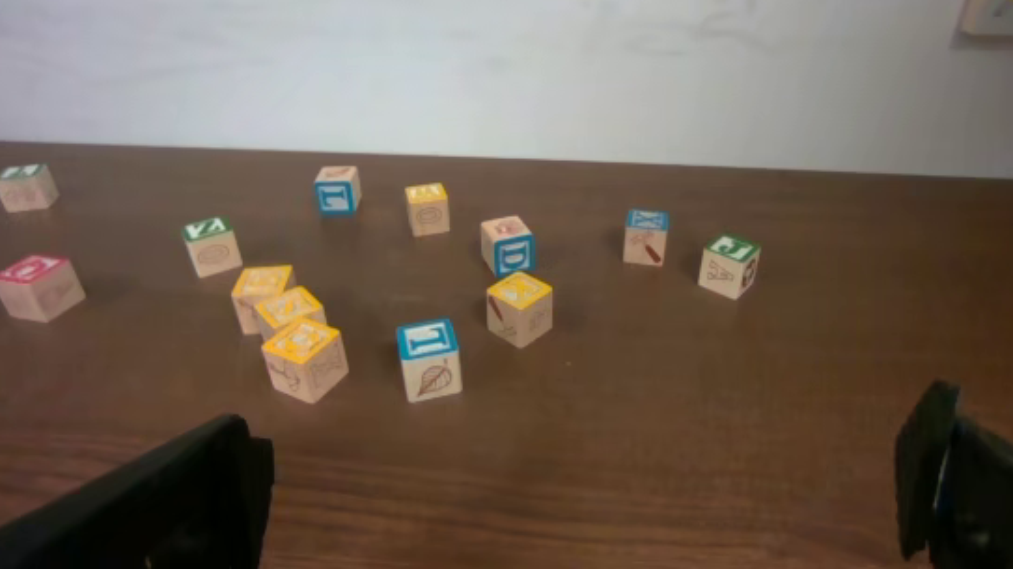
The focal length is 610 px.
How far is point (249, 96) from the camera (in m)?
0.61
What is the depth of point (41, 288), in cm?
37.9
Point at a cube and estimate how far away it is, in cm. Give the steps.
Position in the image: (38, 286)
Opposite edges: (23, 260), (56, 317)
Apparent size = √((56 − 23)² + (317 − 260)²) = 66 px
Real size ≈ 4.2 cm
Distance from the camera = focal length × real size / apparent size = 610 × 4.2 / 66 = 38.8 cm
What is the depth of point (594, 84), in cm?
58.7
